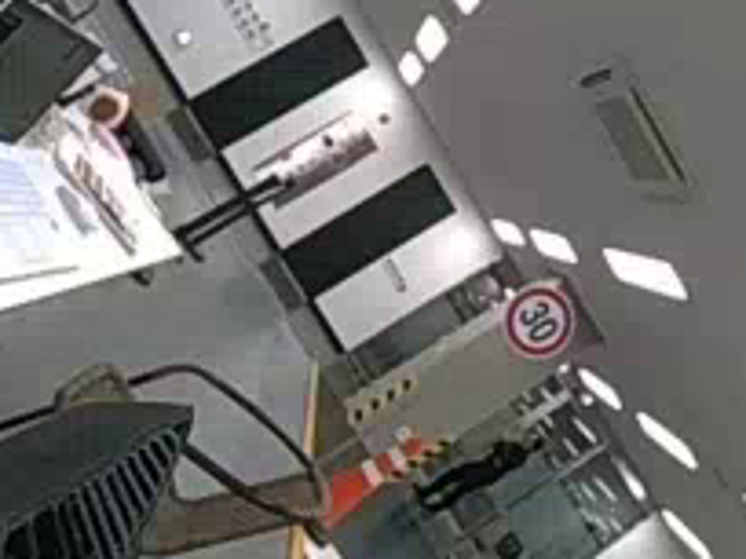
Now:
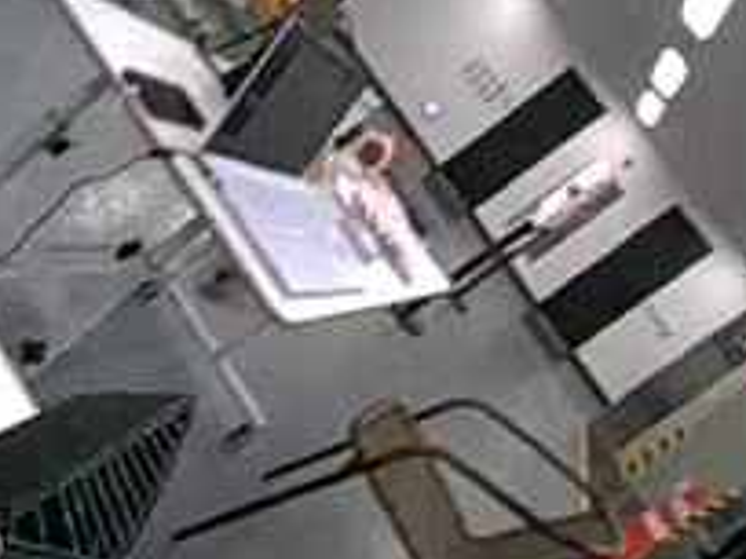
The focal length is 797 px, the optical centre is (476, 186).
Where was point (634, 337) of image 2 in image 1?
[372, 290]
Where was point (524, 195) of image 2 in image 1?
[277, 139]
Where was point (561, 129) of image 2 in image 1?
[322, 78]
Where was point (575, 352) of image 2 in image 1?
[315, 300]
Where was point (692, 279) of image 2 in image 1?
[434, 237]
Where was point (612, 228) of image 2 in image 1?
[362, 181]
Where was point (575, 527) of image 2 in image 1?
[284, 491]
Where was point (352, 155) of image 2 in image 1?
[81, 112]
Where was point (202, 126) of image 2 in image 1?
out of view
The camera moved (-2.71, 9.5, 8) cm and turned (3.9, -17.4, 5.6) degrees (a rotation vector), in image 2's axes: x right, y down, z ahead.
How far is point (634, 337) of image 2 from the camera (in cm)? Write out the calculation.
In image 1: (372, 290)
Lens distortion: small
With the camera's turn undone = (372, 290) rotated by (-3.9, 17.4, -5.6) degrees = (630, 345)
Disparity in y = 345 - 337 = 8 px, too small to triangulate
Estimated depth ≈ 972.9 cm
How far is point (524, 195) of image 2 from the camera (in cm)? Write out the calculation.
In image 1: (277, 139)
Lens distortion: small
With the camera's turn undone = (277, 139) rotated by (-3.9, 17.4, -5.6) degrees = (522, 202)
Disparity in y = 202 - 195 = 7 px, too small to triangulate
Estimated depth ≈ 931.8 cm
